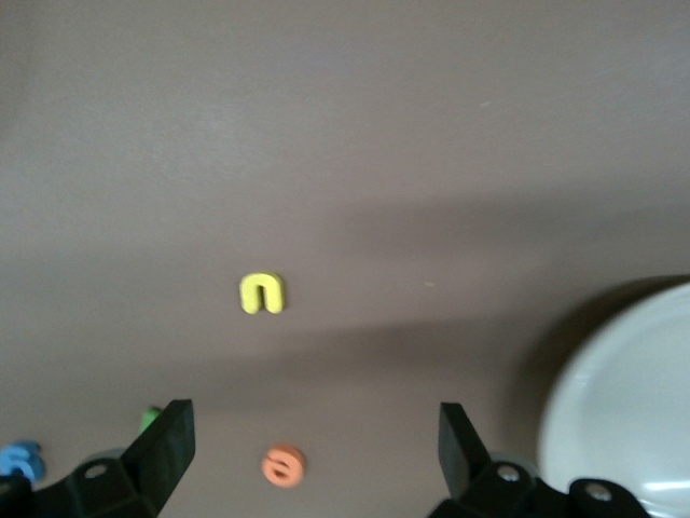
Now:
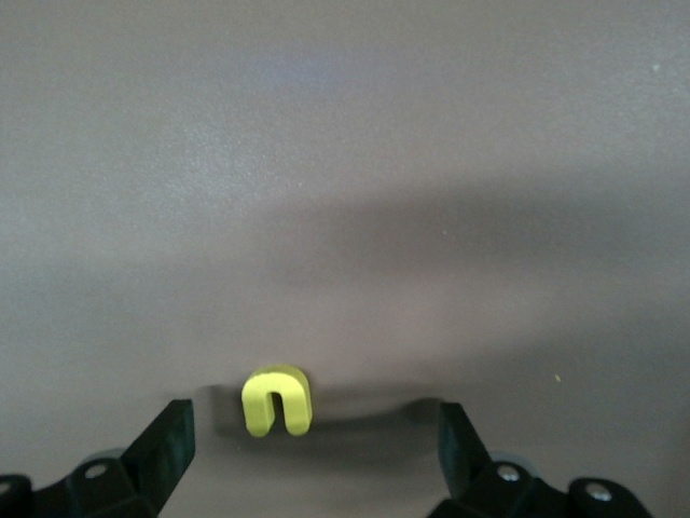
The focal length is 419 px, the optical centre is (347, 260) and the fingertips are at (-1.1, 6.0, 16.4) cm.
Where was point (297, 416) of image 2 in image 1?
[274, 301]
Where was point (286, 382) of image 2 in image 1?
[268, 280]
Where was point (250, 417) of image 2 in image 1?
[244, 300]
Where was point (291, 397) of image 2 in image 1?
[271, 289]
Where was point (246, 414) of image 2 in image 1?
[241, 298]
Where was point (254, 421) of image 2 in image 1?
[247, 303]
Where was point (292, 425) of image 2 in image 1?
[271, 306]
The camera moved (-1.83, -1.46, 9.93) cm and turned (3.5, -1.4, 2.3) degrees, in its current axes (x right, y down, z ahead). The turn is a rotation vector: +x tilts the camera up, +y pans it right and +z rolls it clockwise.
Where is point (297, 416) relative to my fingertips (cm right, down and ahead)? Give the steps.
In image 1: (274, 301)
Lens distortion: small
Corrected for the turn = (274, 301) rotated by (-3.5, 1.4, -2.3) degrees = (286, 330)
Disparity in y = 330 - 416 = -86 px
Pixels from centre = 330 - 260 = 70 px
Depth = (focal length * move down - pixels from centre * move ahead) / disparity = (419 * (-1.46) - 70 * 9.93) / (-86) = (-611.74 - 695.1) / (-86) = -1306.84 / (-86) = 15.2 cm
Right of the camera = (x - centre x) * depth / focal length = (297 - 347) * 15.2 / 419 = -1.8 cm
Down from the camera = (y - centre y) * depth / focal length = (416 - 260) * 15.2 / 419 = 5.7 cm
Offset = (right, down, depth) - fingertips = (-1.8, 5.7, 15.2) - (-1.1, 6.0, 16.4) = (-0.7, -0.3, -1.2) cm
Between the fingers? yes
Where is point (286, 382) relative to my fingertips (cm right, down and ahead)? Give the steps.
In image 1: (268, 280)
Lens distortion: small
Corrected for the turn = (268, 280) rotated by (-3.5, 1.4, -2.3) degrees = (280, 309)
Disparity in y = 309 - 382 = -73 px
Pixels from centre = 309 - 260 = 49 px
Depth = (focal length * move down - pixels from centre * move ahead) / disparity = (419 * (-1.46) - 49 * 9.93) / (-73) = (-611.74 - 486.57) / (-73) = -1098.31 / (-73) = 15.0 cm
Right of the camera = (x - centre x) * depth / focal length = (286 - 347) * 15.0 / 419 = -2.2 cm
Down from the camera = (y - centre y) * depth / focal length = (382 - 260) * 15.0 / 419 = 4.4 cm
Offset = (right, down, depth) - fingertips = (-2.2, 4.4, 15.0) - (-1.1, 6.0, 16.4) = (-1.1, -1.6, -1.4) cm
Between the fingers? maybe
